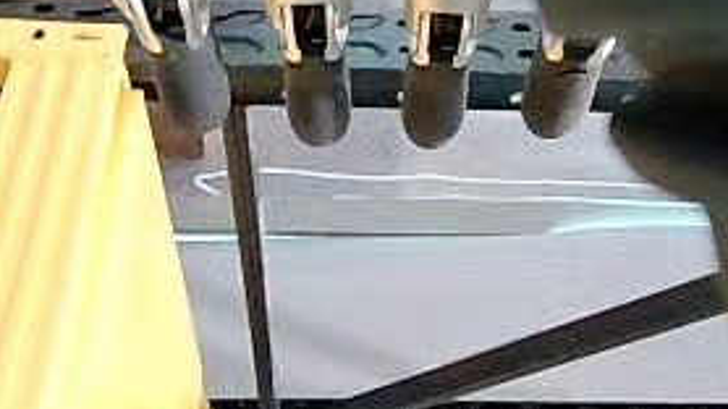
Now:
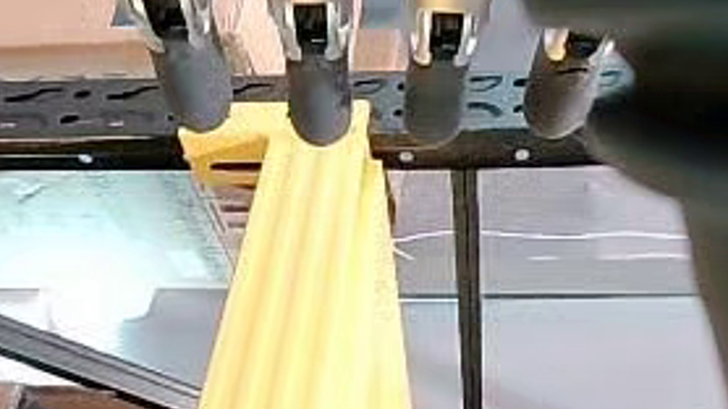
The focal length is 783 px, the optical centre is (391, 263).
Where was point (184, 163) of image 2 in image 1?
out of view
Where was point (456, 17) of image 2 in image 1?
on the gripper
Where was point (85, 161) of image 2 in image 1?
out of view
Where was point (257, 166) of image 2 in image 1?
out of view
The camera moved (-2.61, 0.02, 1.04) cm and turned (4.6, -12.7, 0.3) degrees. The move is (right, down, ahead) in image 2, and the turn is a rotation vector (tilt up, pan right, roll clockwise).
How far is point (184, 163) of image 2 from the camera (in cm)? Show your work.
Same point in image 1: out of view, so can't triangulate
Depth by eye ~ 42.3 cm
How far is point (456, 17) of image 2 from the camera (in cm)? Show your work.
Same point in image 1: it moves with the camera, so can't triangulate
Depth by eye ~ 14.3 cm
